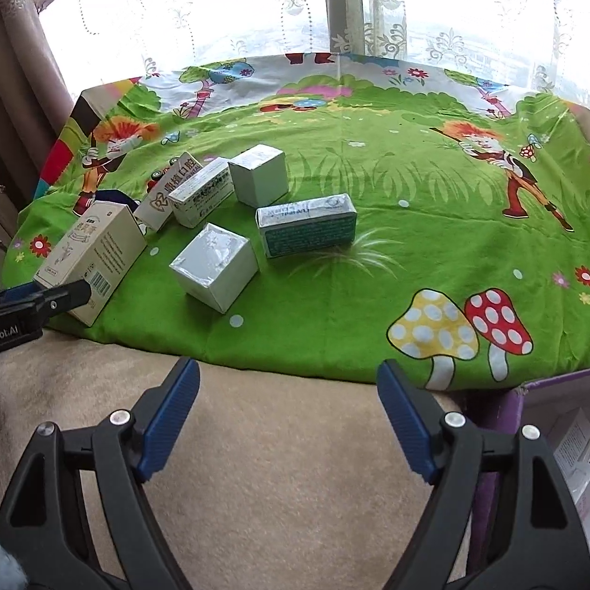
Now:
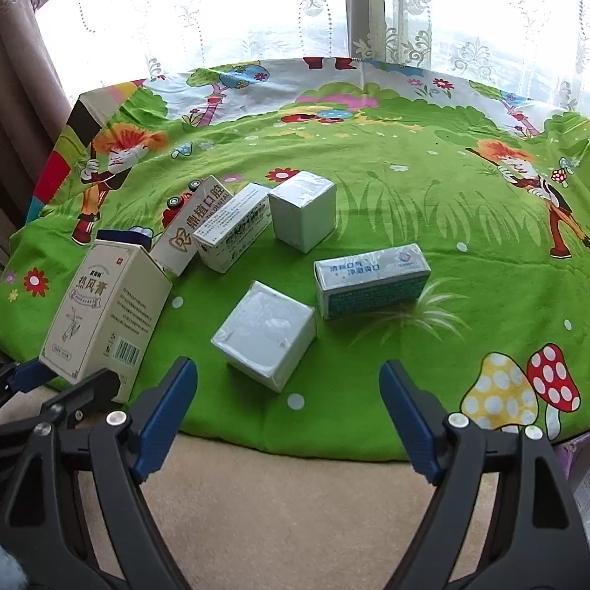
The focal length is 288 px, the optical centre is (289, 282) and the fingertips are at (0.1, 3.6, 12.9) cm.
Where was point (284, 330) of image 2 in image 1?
[224, 255]
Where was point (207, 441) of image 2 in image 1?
[160, 354]
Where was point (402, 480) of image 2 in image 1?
[321, 392]
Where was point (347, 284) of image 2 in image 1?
[279, 222]
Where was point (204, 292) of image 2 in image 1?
[175, 242]
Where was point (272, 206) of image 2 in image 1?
[232, 173]
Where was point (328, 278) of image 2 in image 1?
[265, 219]
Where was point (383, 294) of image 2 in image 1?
[314, 232]
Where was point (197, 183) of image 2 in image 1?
[175, 160]
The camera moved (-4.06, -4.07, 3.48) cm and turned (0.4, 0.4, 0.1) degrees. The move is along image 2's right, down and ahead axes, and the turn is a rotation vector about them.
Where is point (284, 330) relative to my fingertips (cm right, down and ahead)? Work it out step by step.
In image 1: (224, 255)
Lens distortion: small
With the camera's turn undone = (224, 255) rotated by (-0.4, -0.4, -0.1) degrees = (222, 257)
Shift in y = 257 - 330 = -73 px
Pixels from centre = 257 - 282 = -25 px
Depth = (focal length * move down - pixels from centre * move ahead) / shift = (288 * (-4.07) - (-25) * 3.48) / (-73) = (-1172.16 - (-87)) / (-73) = -1085.16 / (-73) = 14.9 cm
Right of the camera = (x - centre x) * depth / focal length = (284 - 289) * 14.9 / 288 = -0.3 cm
Down from the camera = (y - centre y) * depth / focal length = (330 - 282) * 14.9 / 288 = 2.5 cm
From the fingertips = (right, down, depth) - fingertips = (-0.3, 2.5, 14.9) - (0.1, 3.6, 12.9) = (-0.4, -1.1, 2.0) cm
If I closed now, would that point be between the fingertips? no
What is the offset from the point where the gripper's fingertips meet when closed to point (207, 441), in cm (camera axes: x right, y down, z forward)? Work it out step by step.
In image 1: (160, 354)
Lens distortion: too large to triangulate
Depth by eye: about 14.2 cm
Right of the camera: about -4.7 cm
Down from the camera: about 9.1 cm
From the fingertips = (right, down, depth) - fingertips = (-4.7, 9.1, 14.2) - (0.1, 3.6, 12.9) = (-4.8, 5.5, 1.3) cm
If I closed now, would that point be between the fingertips? no
